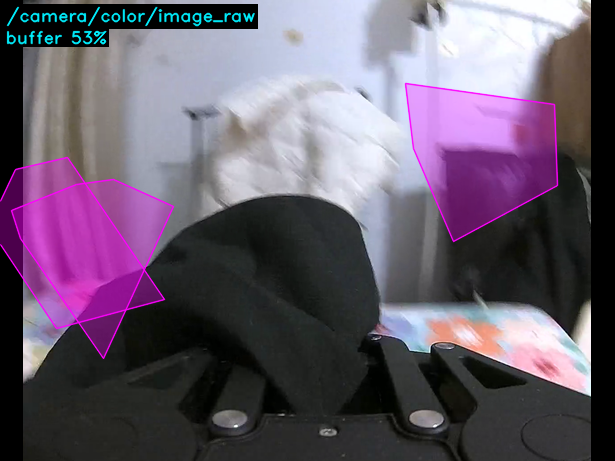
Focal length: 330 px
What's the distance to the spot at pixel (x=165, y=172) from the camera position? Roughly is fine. 138 centimetres
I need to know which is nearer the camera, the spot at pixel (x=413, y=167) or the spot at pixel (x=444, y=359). the spot at pixel (x=444, y=359)
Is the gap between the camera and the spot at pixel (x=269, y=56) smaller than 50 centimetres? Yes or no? no
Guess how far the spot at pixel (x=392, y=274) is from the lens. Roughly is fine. 132 centimetres
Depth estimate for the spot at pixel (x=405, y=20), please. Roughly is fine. 110 centimetres
